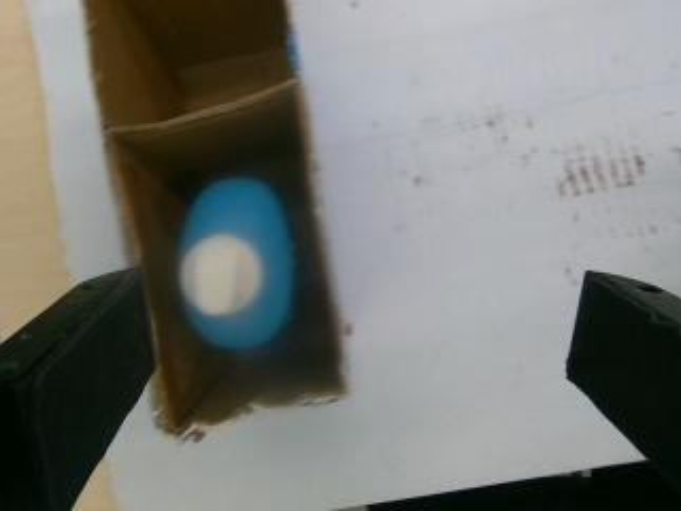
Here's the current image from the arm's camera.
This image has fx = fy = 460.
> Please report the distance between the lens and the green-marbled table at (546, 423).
no green-marbled table in view
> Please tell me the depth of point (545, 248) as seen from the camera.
about 38.8 cm
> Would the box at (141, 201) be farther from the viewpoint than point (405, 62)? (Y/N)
N
